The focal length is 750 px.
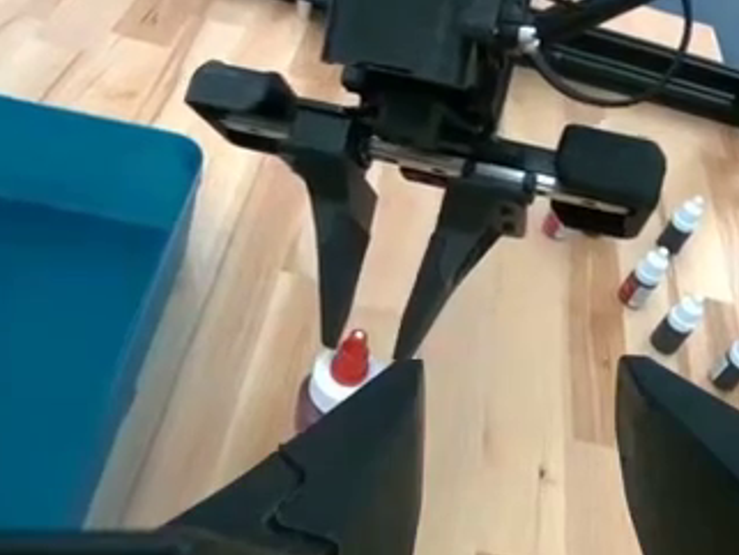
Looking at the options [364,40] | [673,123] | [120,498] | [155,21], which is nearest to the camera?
[364,40]

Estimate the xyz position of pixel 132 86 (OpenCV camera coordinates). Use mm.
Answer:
(-163, -134, 540)

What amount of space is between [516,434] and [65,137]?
296mm

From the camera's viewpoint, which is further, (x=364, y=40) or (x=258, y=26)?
(x=258, y=26)

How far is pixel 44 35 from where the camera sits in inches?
22.05

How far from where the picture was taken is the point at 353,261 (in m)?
0.298

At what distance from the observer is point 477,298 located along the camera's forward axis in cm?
46.9

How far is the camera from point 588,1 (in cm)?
61.2

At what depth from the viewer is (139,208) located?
45.3cm

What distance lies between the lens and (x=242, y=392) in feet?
1.313

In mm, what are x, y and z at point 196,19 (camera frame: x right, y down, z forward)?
(-135, -204, 605)

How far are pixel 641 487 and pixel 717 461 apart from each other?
22 millimetres

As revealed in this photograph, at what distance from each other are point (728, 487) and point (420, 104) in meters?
0.229

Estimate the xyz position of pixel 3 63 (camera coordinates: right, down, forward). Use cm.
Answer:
(-24.5, -14.5, 53.2)

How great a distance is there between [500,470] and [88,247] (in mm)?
262

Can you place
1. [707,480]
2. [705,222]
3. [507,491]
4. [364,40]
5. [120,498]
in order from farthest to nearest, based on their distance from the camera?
[705,222] > [507,491] > [120,498] > [364,40] > [707,480]

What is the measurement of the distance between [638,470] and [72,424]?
335 mm

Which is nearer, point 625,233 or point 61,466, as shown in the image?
point 625,233

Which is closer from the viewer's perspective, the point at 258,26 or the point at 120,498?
the point at 120,498

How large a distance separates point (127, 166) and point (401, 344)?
0.225 metres

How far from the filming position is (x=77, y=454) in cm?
36.4

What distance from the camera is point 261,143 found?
12.60 inches

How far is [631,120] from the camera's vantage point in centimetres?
63.1
